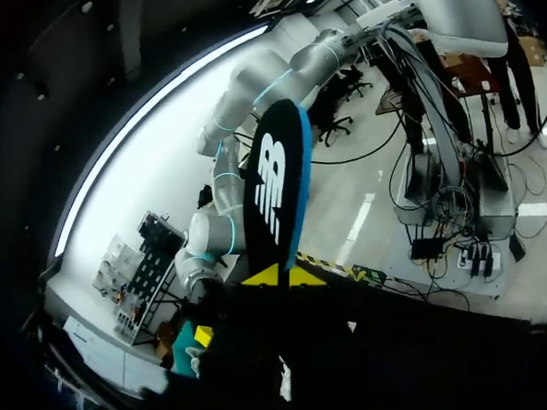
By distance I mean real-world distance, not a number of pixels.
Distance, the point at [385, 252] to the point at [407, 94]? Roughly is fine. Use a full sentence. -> The distance of the point at [385, 252] from the point at [407, 94] is about 103 centimetres.
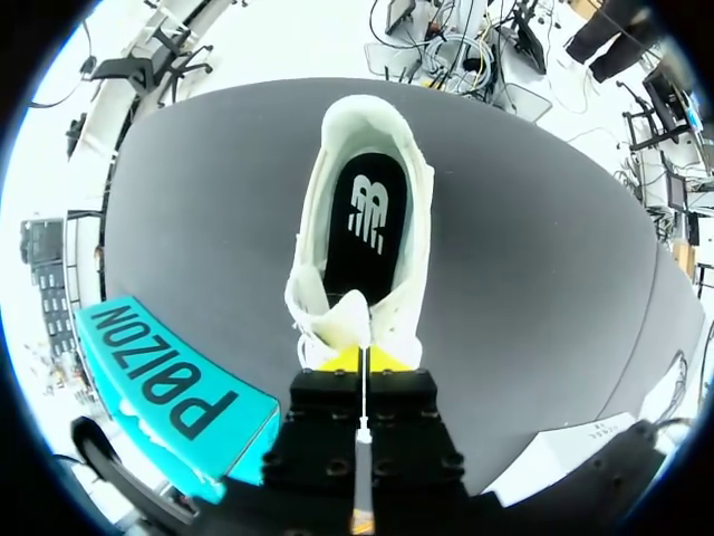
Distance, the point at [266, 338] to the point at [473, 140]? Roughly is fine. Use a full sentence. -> The distance of the point at [266, 338] from the point at [473, 140] is about 32 centimetres.
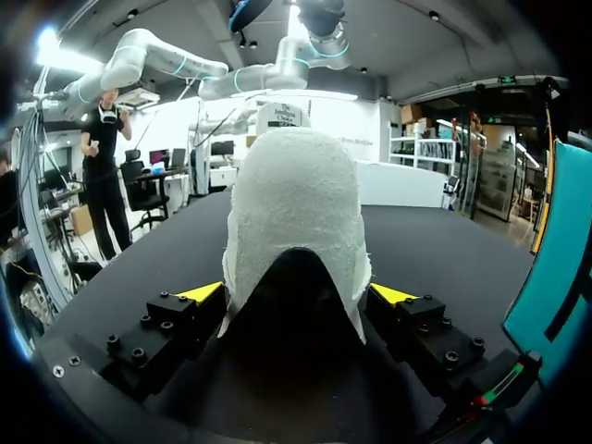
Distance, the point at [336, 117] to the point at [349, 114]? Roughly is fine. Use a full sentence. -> The distance of the point at [336, 117] from the point at [349, 114] is about 36 centimetres.
